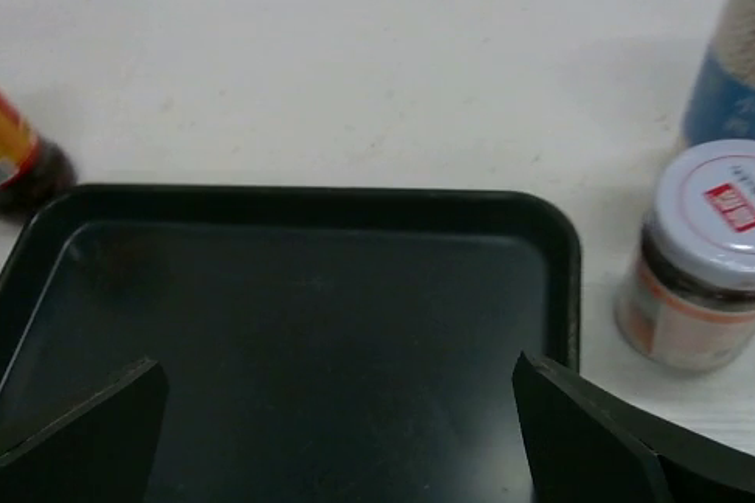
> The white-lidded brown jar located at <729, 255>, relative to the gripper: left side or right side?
Right
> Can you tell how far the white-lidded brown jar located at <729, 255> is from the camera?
212 millimetres
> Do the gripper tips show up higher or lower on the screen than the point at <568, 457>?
Higher
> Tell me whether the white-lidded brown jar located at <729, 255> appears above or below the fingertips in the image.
Above
